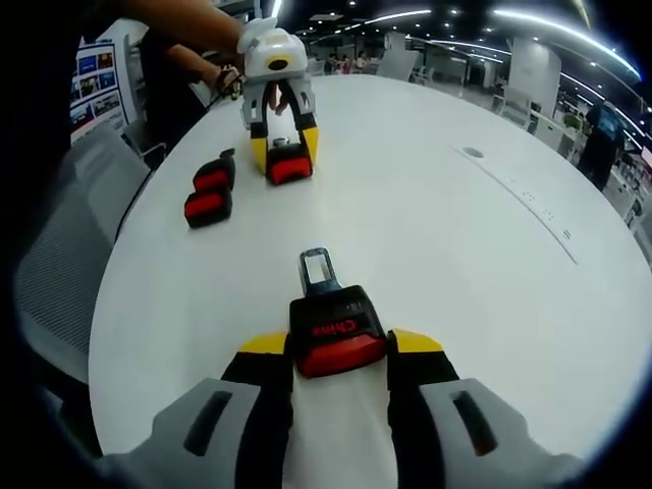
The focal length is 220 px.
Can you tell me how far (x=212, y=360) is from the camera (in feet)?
0.381

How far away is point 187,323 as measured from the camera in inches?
5.27

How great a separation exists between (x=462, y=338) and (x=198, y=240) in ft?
0.831

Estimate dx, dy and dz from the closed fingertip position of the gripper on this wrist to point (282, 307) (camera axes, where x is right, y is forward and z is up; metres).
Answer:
(-0.039, 0.021, 0.014)

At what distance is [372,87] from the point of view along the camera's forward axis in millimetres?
779

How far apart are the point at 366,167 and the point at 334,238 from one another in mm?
136

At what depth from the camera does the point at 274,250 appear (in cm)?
18.3

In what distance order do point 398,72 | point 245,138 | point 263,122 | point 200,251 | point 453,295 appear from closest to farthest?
point 453,295
point 200,251
point 263,122
point 245,138
point 398,72

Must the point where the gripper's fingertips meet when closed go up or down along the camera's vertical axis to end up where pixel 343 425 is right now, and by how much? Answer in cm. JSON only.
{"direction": "down", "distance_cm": 4.5}

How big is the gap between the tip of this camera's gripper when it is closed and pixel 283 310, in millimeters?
45

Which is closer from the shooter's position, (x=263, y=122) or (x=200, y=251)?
(x=200, y=251)

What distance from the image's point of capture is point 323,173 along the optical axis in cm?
26.7

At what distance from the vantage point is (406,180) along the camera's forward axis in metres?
0.250

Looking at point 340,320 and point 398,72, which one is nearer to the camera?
point 340,320

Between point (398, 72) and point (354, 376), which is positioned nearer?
point (354, 376)

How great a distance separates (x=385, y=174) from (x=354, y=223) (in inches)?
4.02

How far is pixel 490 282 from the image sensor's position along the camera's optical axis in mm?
147

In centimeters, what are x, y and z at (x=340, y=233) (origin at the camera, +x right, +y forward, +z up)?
(0.8, 19.3, 0.6)

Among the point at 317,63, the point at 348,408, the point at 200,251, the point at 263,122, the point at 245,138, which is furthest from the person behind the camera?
the point at 317,63

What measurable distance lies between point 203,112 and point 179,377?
1.230 metres

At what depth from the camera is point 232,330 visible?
0.133 metres

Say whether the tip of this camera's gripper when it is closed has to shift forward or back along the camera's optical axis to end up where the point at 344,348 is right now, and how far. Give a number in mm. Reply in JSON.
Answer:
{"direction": "back", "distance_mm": 27}

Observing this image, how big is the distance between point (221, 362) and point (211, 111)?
44.28 inches

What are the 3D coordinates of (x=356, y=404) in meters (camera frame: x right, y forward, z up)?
(0.014, 0.099, -0.096)

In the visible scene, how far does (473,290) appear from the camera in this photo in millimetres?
144

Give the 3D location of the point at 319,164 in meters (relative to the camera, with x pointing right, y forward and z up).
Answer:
(-0.018, 0.285, 0.105)

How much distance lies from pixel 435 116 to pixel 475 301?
1.794 ft
